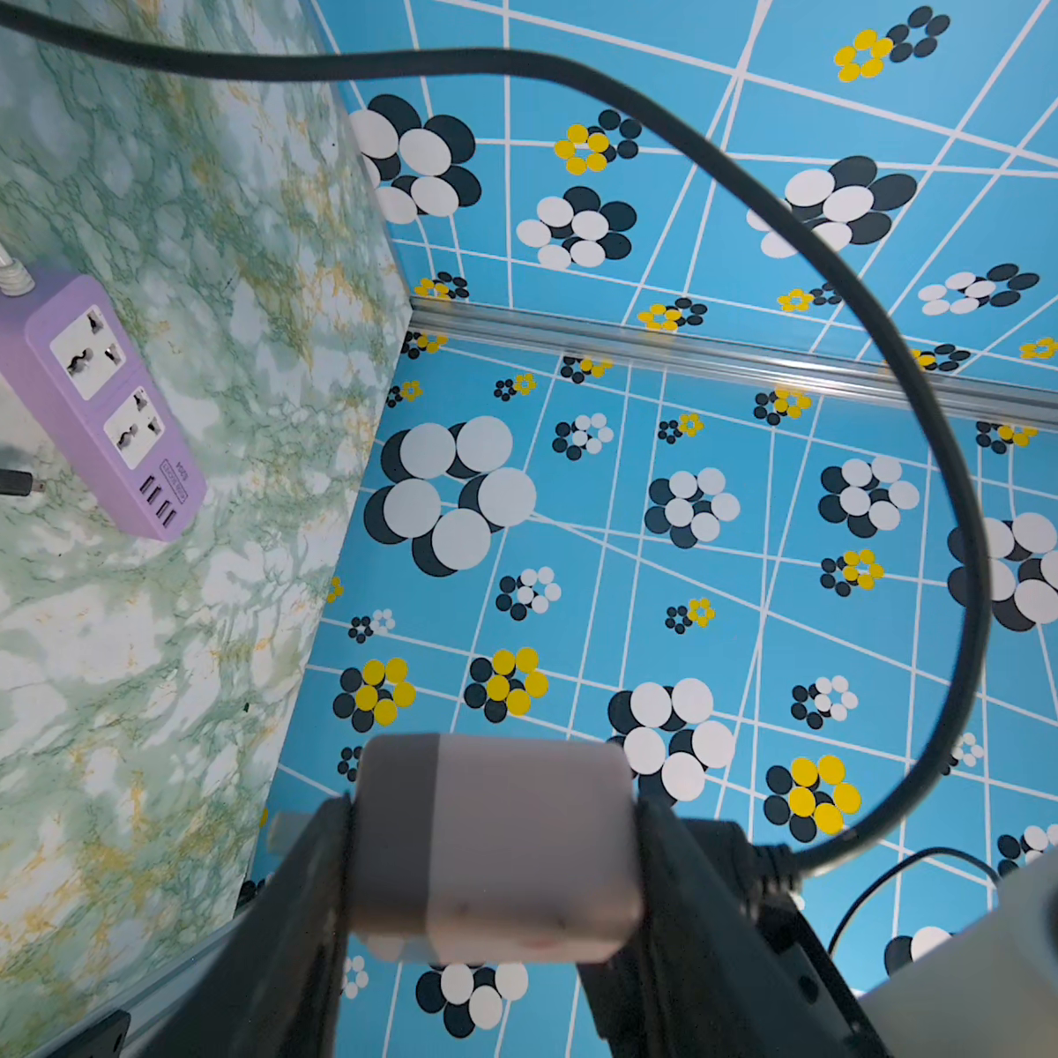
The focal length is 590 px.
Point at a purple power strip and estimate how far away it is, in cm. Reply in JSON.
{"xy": [52, 336], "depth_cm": 27.5}
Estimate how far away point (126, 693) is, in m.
0.41
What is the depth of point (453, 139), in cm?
60.0
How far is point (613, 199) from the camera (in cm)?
63.1
